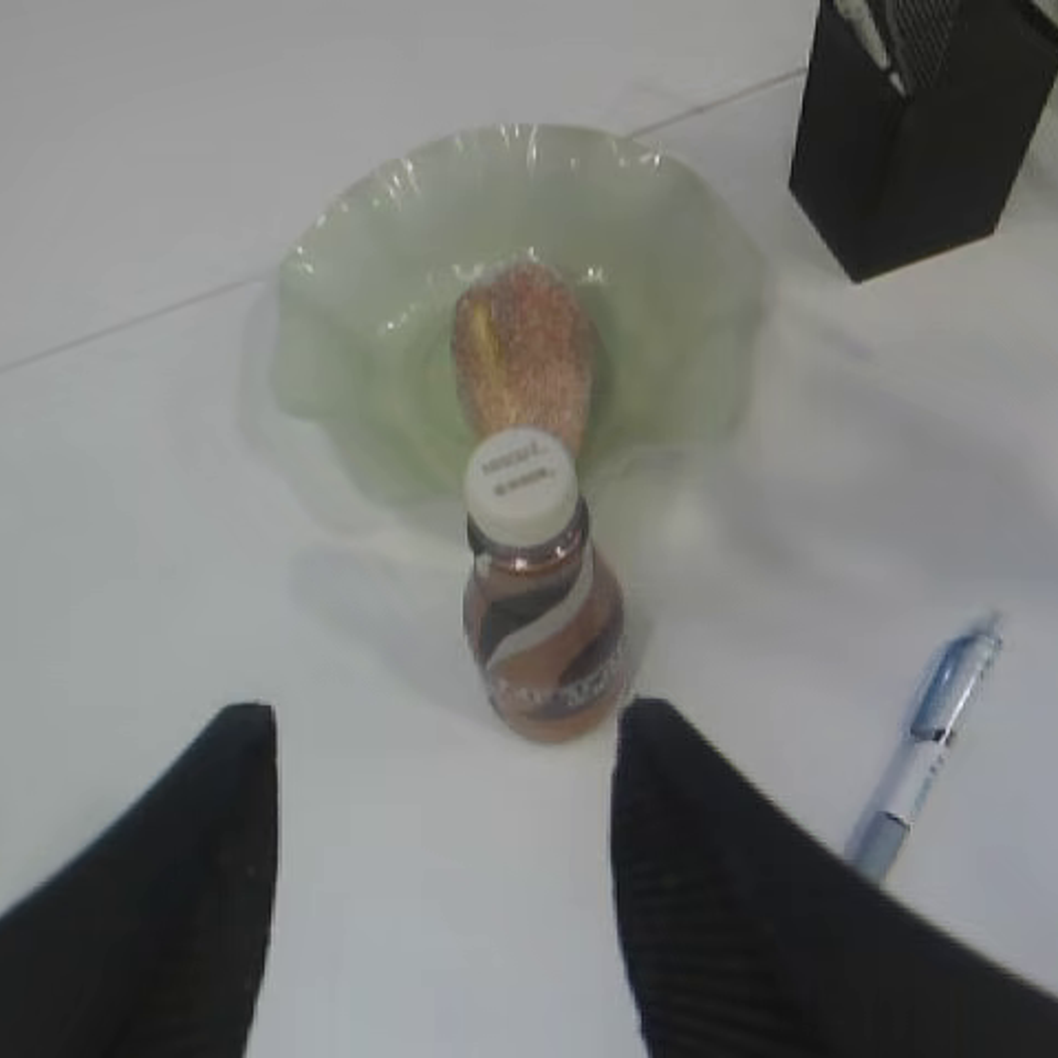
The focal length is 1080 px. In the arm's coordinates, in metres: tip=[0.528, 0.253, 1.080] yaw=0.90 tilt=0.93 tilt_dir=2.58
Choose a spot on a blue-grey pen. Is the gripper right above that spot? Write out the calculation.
Blue-grey pen: at (962, 666)
Spot straight below the gripper: (558, 1045)
Gap right in the picture ~ 0.160 m
Gap up in the picture ~ 0.127 m
Picture right, in the arm's axes = (cos(yaw), sin(yaw)) = (cos(0.90), sin(0.90)) = (0.622, 0.783)
Picture up, in the arm's axes = (-sin(yaw), cos(yaw)) = (-0.783, 0.622)
Move = gap right * picture right + gap up * picture up = 0.160 * (0.622, 0.783) + 0.127 * (-0.783, 0.622) = (0.000, 0.204) m
New position = tip + move = (0.528, 0.253) + (0.000, 0.204) = (0.528, 0.457) m
Length of the move = sqrt(0.000**2 + 0.204**2) = 0.204 m
Lined up (within 0.02 m)? 0.204 >= 0.02, so no
